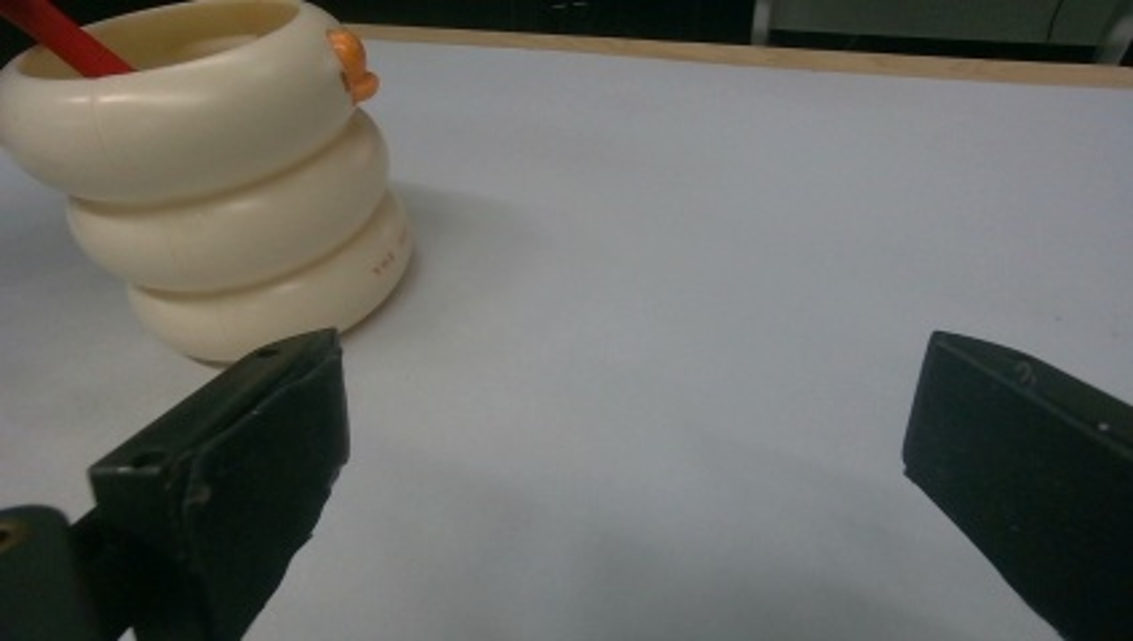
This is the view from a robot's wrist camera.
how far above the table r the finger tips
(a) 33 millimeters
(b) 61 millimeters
(b) 61 millimeters

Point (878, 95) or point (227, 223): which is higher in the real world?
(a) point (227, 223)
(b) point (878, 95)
(a) point (227, 223)

